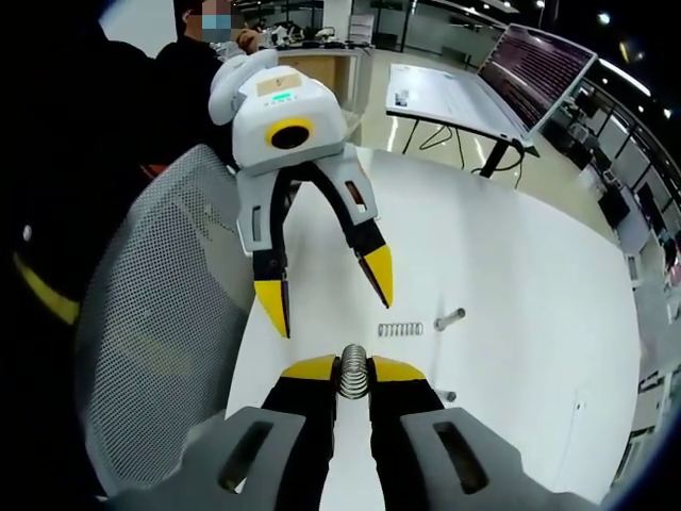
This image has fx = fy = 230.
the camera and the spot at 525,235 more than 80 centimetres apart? No.
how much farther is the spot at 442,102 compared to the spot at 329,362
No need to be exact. The difference in camera distance, the spot at 442,102 minus the spot at 329,362, is 19 centimetres.
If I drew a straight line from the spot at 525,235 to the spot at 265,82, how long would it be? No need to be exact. distance from the spot at 525,235 to the spot at 265,82 is roughly 47 centimetres
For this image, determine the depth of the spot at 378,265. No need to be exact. The estimated depth of the spot at 378,265 from the camera is 17 centimetres.
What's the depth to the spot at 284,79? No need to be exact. In camera coordinates, the spot at 284,79 has a depth of 9 centimetres.
